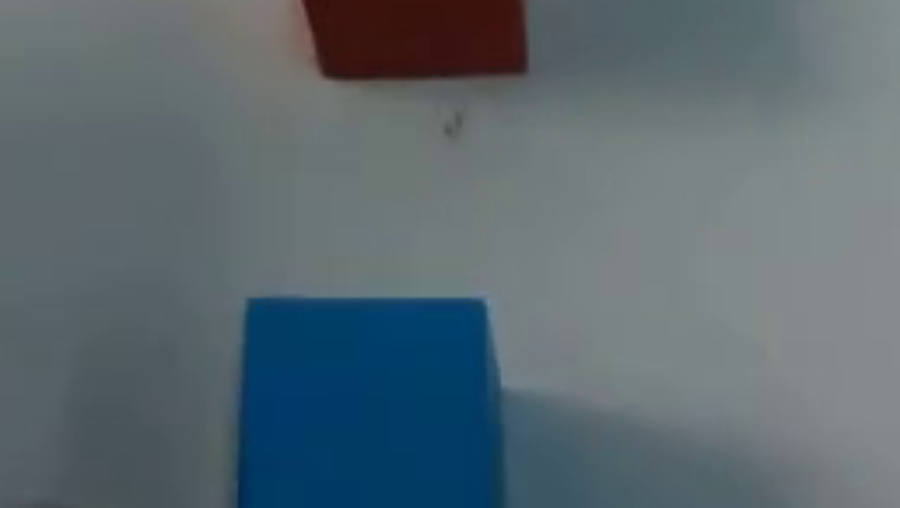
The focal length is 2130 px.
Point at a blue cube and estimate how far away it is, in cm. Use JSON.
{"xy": [369, 397], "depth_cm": 41.4}
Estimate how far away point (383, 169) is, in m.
0.496
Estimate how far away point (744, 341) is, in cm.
45.9
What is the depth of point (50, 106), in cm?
52.2
